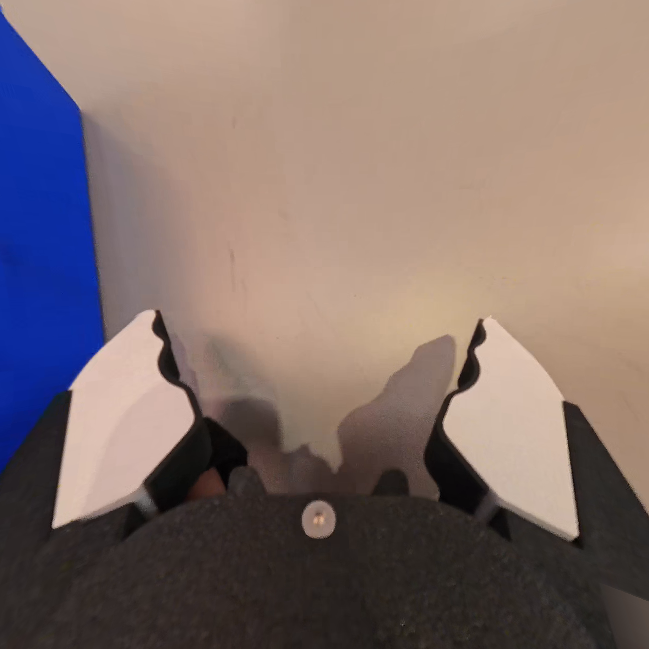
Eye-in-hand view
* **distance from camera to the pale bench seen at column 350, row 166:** 6.9 inches
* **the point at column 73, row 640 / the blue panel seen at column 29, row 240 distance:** 6.0 inches
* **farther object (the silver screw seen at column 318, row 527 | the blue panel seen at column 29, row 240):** The blue panel
